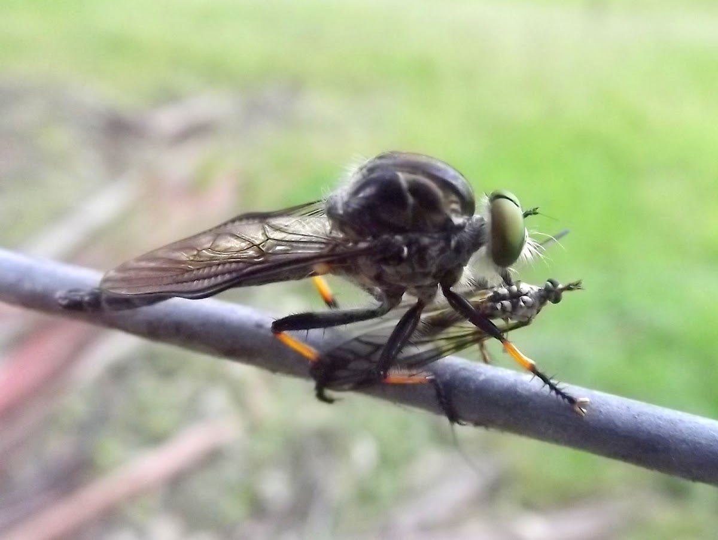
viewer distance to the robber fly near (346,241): 47 millimeters
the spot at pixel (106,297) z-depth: 40 millimeters
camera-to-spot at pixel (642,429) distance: 33 millimeters
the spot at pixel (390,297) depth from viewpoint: 49 millimeters
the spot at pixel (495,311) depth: 43 millimeters
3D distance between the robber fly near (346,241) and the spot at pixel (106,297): 12 millimeters
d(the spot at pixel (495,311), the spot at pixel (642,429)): 11 millimeters
